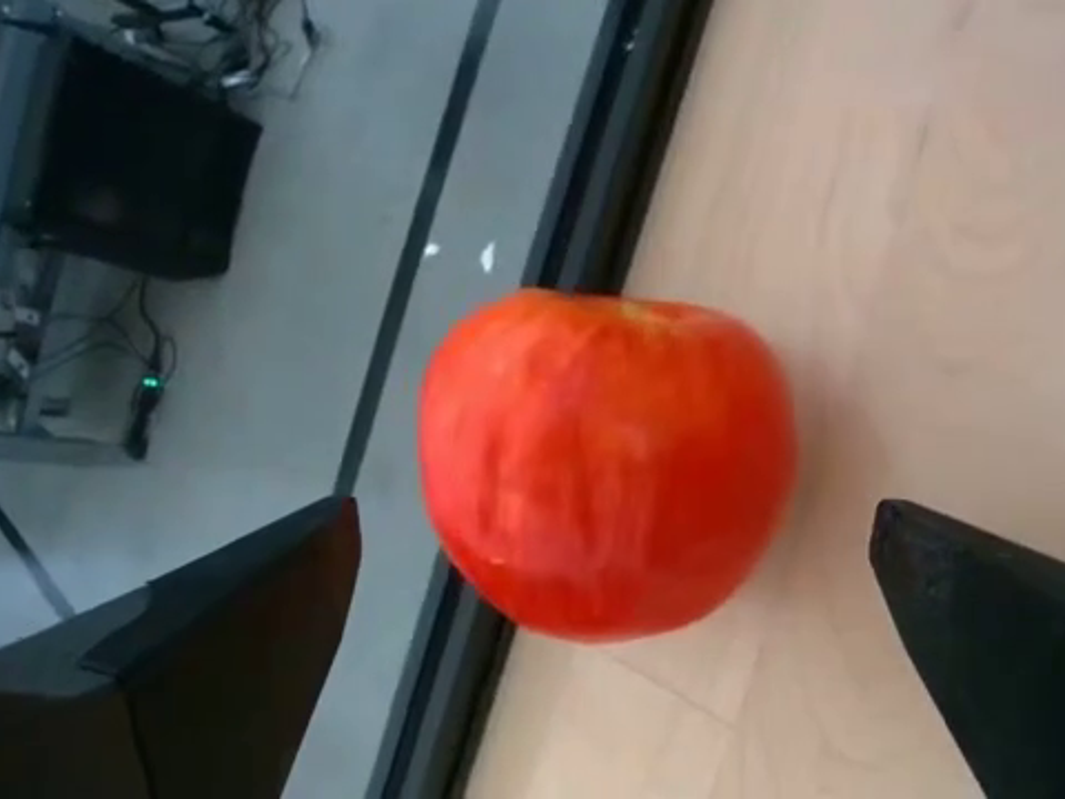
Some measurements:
**Question:** For a two-finger grasp, how wide is the red-orange round fruit in inches? Answer in a sentence.
**Answer:** The real-world width of the red-orange round fruit is close to 2.7 in.

**Question:** Estimate how far from the lens the red-orange round fruit is. Measure in inches. Answer in a sentence.
**Answer:** Along the camera's viewing axis, the red-orange round fruit is 4.5 in out.

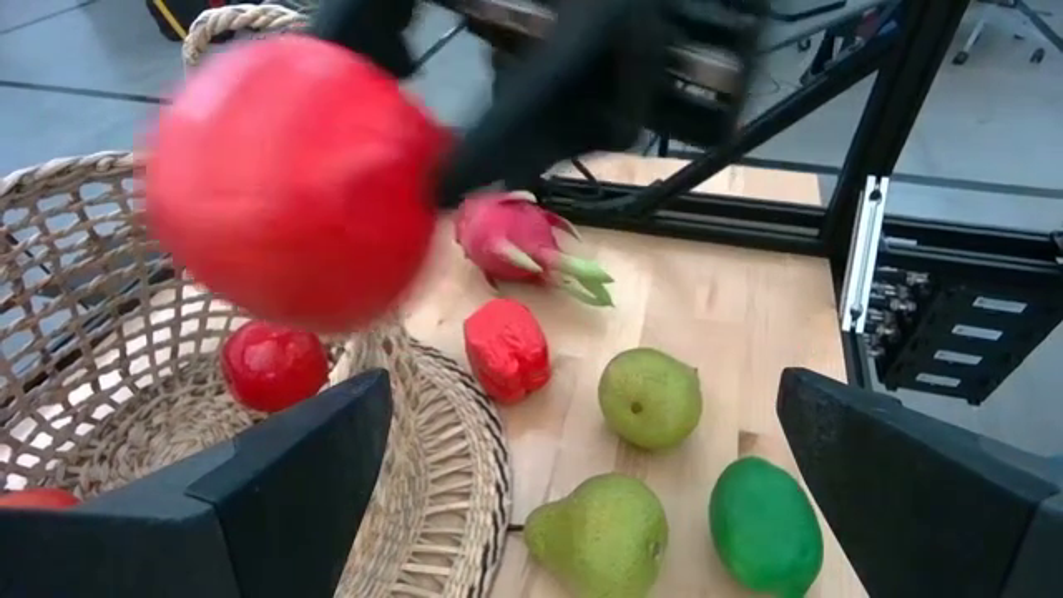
**Question:** For a two-finger grasp, how wide is the red pepper in inches? Answer in a sentence.
**Answer:** The real-world width of the red pepper is close to 2.6 in.

**Question:** Estimate how far from the lens the pink dragon fruit is. Measure in inches. Answer in a sentence.
**Answer:** Along the camera's viewing axis, the pink dragon fruit is 21.0 in out.

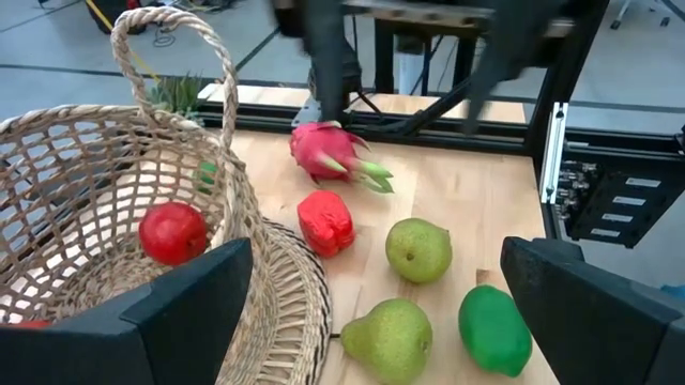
**Question:** Estimate how far from the lens the red pepper is. Measure in inches. Answer in a sentence.
**Answer:** Along the camera's viewing axis, the red pepper is 17.6 in out.

